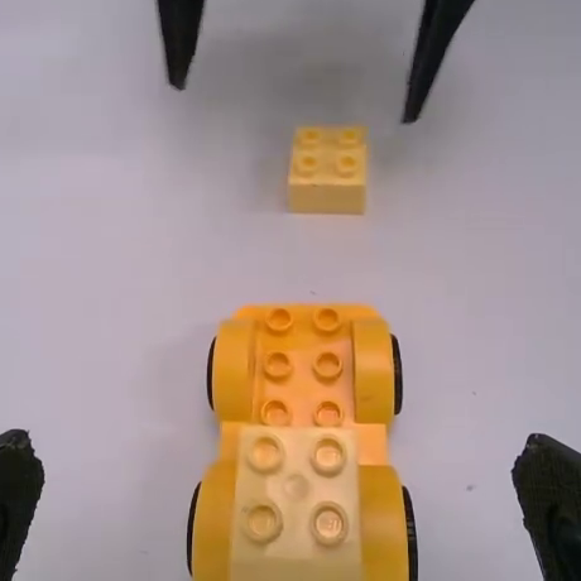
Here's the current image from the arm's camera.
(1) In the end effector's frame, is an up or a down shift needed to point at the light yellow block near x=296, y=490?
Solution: Move the gripper down.
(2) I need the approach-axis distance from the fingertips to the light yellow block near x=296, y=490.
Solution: About 1.8 cm, forward only.
